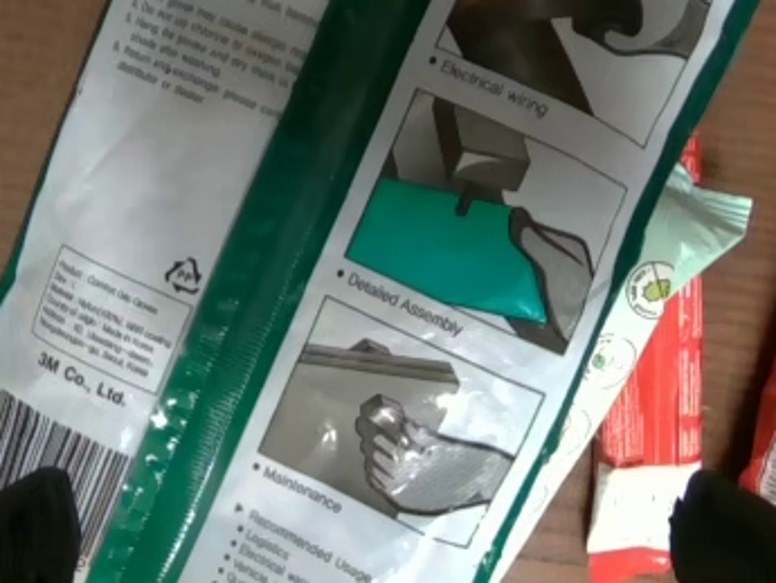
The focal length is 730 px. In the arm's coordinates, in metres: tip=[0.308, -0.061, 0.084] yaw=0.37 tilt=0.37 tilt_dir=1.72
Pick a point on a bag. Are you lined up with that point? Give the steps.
Bag: at (291, 401)
Where the gripper would land: (342, 393)
Gap right in the picture ~ -0.011 m
Gap up in the picture ~ -0.002 m
Picture right, in the arm's axes = (cos(yaw), sin(yaw)) = (cos(0.37), sin(0.37)) = (0.932, 0.362)
Picture up, in the arm's axes = (-sin(yaw), cos(yaw)) = (-0.362, 0.932)
Move = gap right * picture right + gap up * picture up = -0.011 * (0.932, 0.362) + (-0.002) * (-0.362, 0.932) = (-0.010, -0.006) m
Target = tip + move = (0.308, -0.061) + (-0.010, -0.006) = (0.298, -0.067) m
Distance to move = sqrt((-0.010)**2 + (-0.006)**2) = 0.012 m
Lined up (within 0.02 m)? 0.012 < 0.02, so yes
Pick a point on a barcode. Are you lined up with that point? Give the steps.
Barcode: at (32, 444)
Where the gripper would land: (342, 393)
Gap right in the picture ~ -0.068 m
Gap up in the picture ~ -0.015 m
Picture right, in the arm's axes = (cos(yaw), sin(yaw)) = (cos(0.37), sin(0.37)) = (0.932, 0.362)
Picture up, in the arm's axes = (-sin(yaw), cos(yaw)) = (-0.362, 0.932)
Move = gap right * picture right + gap up * picture up = -0.068 * (0.932, 0.362) + (-0.015) * (-0.362, 0.932) = (-0.058, -0.039) m
Target = tip + move = (0.308, -0.061) + (-0.058, -0.039) = (0.250, -0.100) m
Distance to move = sqrt((-0.058)**2 + (-0.039)**2) = 0.070 m
Lined up (within 0.02 m)? 0.070 >= 0.02, so no
